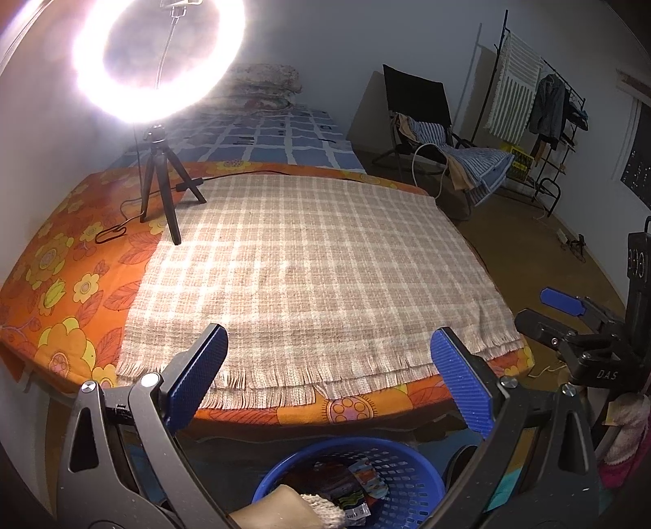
The estimated depth of the spot at (461,144) from the camera is 148.6 centimetres.
The image puts the spot at (174,241) at a depth of 37.7 centimetres.
Of the spot at (442,296) and the spot at (505,209), the camera is farther from the spot at (505,209).
The vector from the spot at (505,209) to the spot at (174,241) has a length of 223.0 centimetres.
As the crow flies, the spot at (286,259) to the spot at (461,144) is 171.0 centimetres.
From where the picture was taken, the spot at (286,259) is about 39.9 centimetres away.
